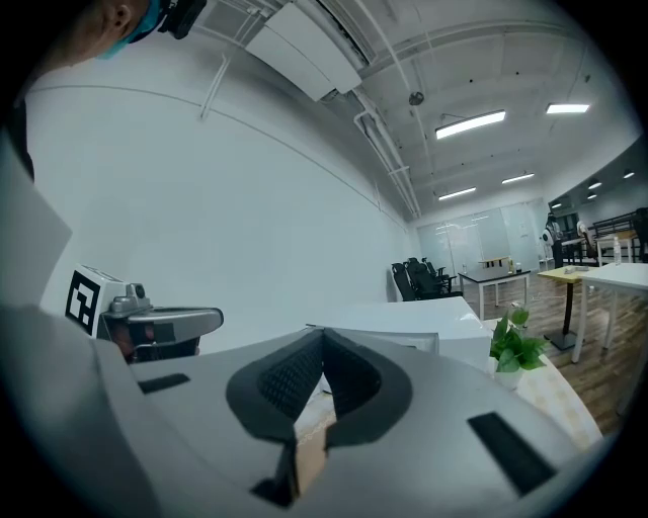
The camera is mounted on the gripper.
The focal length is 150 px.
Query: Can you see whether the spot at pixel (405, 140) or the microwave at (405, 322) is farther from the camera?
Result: The spot at pixel (405, 140)
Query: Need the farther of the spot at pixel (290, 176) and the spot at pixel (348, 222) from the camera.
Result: The spot at pixel (348, 222)
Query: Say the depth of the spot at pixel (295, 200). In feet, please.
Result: 3.3 ft
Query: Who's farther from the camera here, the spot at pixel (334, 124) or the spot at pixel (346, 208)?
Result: The spot at pixel (334, 124)
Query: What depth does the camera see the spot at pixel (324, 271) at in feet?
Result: 3.7 ft
